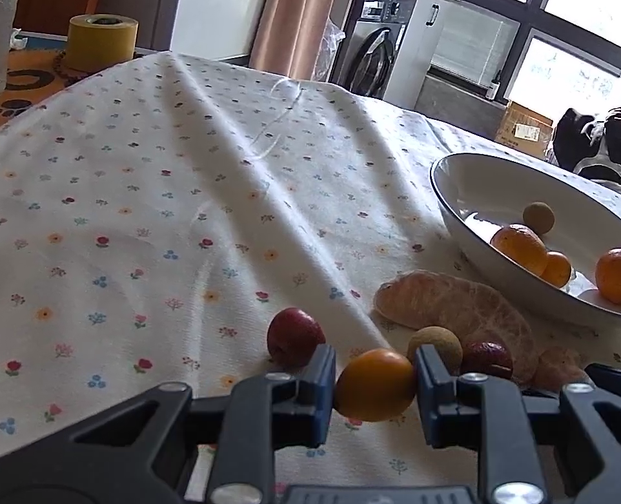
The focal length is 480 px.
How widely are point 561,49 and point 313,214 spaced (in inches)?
109.52

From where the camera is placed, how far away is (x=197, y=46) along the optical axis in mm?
1012

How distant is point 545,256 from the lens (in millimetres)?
274

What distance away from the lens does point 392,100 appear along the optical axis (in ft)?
7.912

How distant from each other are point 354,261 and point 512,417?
0.671 ft

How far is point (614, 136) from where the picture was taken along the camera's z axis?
43.31 inches

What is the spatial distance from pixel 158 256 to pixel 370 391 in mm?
152

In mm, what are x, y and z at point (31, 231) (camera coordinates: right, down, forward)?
(-150, -10, 224)

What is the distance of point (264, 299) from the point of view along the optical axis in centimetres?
23.6

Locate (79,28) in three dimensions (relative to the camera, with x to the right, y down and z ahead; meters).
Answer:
(-0.251, -0.229, 0.424)

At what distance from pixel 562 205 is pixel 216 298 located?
12.41 inches

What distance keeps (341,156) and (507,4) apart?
8.775 feet

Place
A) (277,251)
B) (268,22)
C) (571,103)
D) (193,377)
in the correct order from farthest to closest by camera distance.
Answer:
(571,103) → (268,22) → (277,251) → (193,377)

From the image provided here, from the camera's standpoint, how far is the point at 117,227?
248mm

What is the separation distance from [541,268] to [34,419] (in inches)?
11.10

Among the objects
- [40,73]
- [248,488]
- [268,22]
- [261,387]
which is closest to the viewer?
[248,488]

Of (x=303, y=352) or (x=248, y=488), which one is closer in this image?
(x=248, y=488)

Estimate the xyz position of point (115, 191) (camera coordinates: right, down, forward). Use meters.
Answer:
(-0.120, -0.036, 0.276)

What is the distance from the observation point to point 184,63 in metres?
0.526

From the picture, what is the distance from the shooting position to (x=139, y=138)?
0.337 m

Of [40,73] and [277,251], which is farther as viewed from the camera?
[40,73]

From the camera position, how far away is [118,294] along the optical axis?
212 mm
